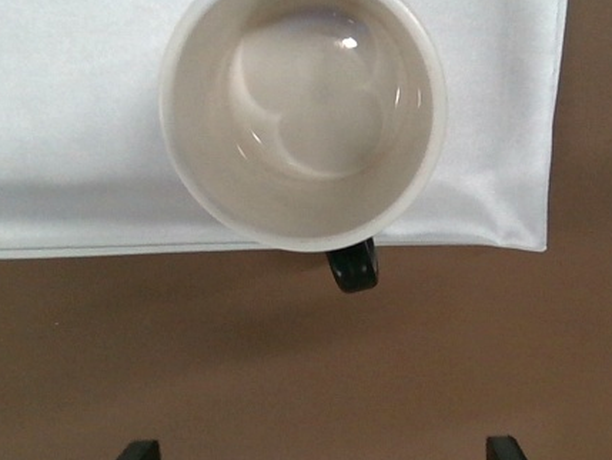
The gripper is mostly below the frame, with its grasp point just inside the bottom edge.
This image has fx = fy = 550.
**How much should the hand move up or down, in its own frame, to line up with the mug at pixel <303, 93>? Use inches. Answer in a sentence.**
The TCP, moving up or down in the gripper frame to center on the mug at pixel <303, 93>, needs to go 4.7 inches up.

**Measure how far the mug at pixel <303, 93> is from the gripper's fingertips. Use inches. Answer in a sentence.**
Measured from the fingertips, the mug at pixel <303, 93> is 6.3 inches away.

